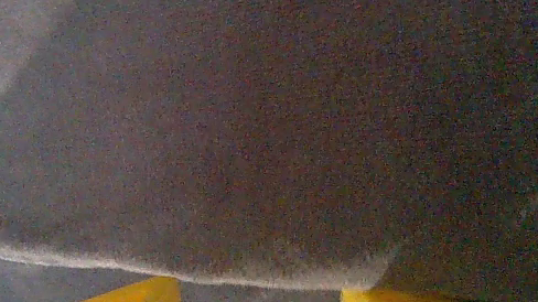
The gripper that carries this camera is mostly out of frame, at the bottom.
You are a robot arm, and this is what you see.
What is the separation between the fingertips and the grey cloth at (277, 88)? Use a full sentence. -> The grey cloth at (277, 88) is located 0.045 m from the end effector's fingertips.
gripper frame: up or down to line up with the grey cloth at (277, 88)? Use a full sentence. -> In gripper coordinates, pointing straight at the grey cloth at (277, 88) requires the gripper to move up.
